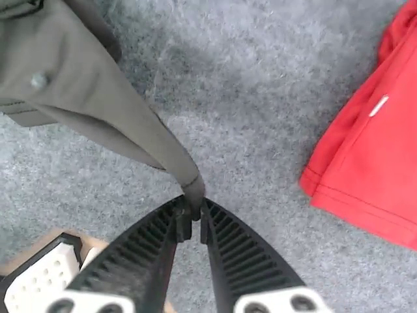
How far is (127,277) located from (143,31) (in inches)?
6.39

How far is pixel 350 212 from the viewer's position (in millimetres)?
217

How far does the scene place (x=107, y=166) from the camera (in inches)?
8.40

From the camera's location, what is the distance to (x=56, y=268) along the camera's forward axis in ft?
0.693

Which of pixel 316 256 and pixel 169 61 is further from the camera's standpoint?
pixel 316 256

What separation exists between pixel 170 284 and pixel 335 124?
0.182 m

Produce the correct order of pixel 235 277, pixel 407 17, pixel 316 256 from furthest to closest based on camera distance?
pixel 316 256
pixel 407 17
pixel 235 277

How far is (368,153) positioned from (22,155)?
24.0 cm

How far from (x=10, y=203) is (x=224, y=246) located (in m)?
0.186

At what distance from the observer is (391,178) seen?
0.212 meters

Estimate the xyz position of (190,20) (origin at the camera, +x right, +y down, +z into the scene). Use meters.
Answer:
(-0.017, -0.091, 0.197)

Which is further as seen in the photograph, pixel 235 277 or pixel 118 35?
pixel 118 35

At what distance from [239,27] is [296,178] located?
0.396ft

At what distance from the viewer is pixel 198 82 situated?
0.679ft

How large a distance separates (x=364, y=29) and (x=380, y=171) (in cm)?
10.3

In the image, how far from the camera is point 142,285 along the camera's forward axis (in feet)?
0.269

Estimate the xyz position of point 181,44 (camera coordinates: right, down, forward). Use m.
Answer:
(-0.022, -0.076, 0.200)

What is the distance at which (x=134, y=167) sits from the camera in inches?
8.50

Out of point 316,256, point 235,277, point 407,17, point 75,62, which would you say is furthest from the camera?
point 316,256

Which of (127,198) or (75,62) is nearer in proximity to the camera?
(75,62)

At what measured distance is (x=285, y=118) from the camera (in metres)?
0.221

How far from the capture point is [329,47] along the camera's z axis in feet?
0.697

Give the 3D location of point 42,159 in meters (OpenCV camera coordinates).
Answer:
(-0.121, 0.002, 0.207)
